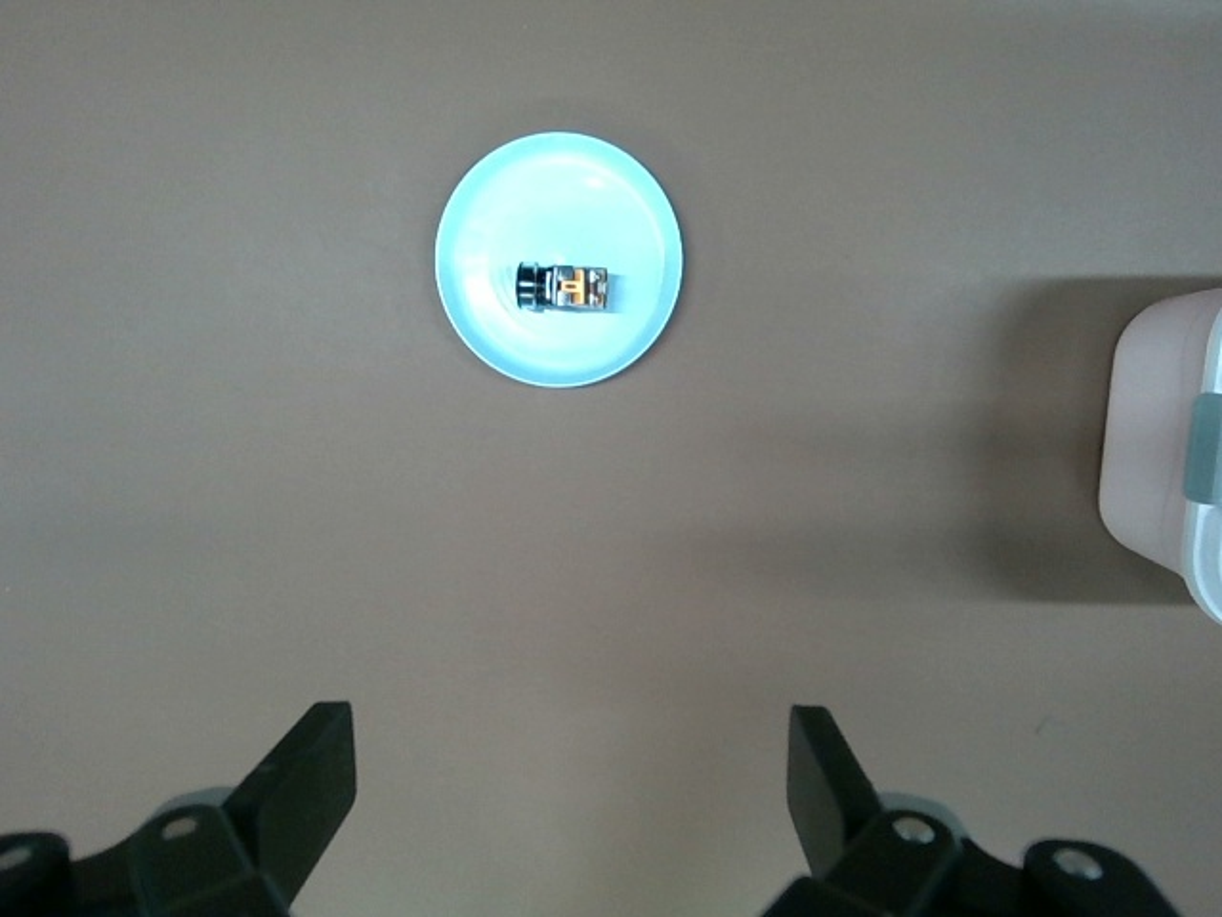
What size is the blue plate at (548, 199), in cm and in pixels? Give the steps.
Actual size: about 18.5 cm
Edge pixels: (558, 134), (558, 386)
Size in pixels = 386 - 134 = 252 px
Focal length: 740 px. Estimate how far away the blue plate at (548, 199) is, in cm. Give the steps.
Distance from the camera = focal length * actual size / size in pixels = 740 * 18.5 / 252 = 54.3 cm
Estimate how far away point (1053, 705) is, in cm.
61.0
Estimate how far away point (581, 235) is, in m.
0.561
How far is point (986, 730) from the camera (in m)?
0.615
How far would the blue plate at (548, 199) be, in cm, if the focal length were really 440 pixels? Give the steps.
Distance from the camera = focal length * actual size / size in pixels = 440 * 18.5 / 252 = 32.3 cm
